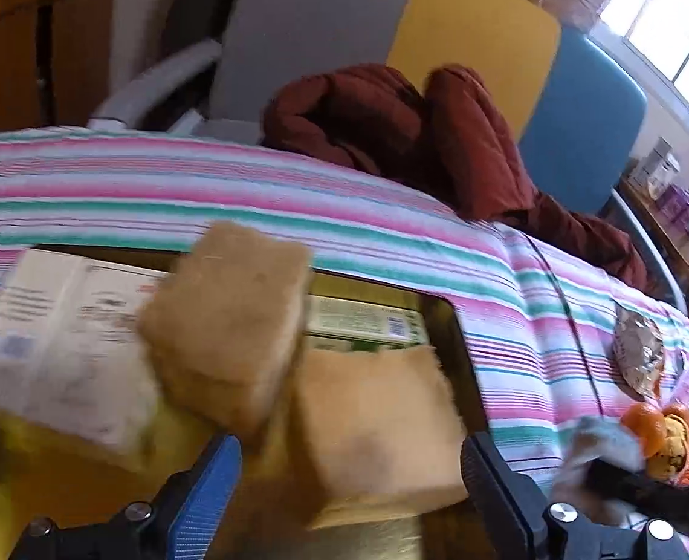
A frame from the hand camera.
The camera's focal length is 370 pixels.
The distance between the camera and the surface at [337, 195] comes out to 344 millimeters.
Between the surface at [188, 415] and the surface at [85, 378], the distance is 63 millimeters.
For the surface at [188, 415] versus the surface at [85, 378], the deeper object is the surface at [188, 415].
